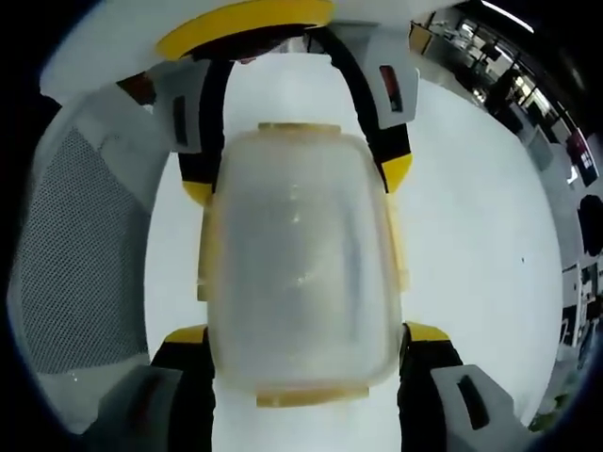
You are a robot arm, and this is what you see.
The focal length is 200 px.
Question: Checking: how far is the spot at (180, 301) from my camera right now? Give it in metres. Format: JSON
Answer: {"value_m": 0.151}

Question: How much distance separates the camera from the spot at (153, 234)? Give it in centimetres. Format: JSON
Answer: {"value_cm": 16.6}

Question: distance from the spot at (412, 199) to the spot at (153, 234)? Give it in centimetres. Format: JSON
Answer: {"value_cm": 29.1}

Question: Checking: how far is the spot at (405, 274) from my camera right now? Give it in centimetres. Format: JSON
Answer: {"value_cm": 17.8}

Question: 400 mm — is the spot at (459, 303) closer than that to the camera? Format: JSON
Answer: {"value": true}

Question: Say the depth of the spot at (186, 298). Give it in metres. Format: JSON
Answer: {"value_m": 0.153}

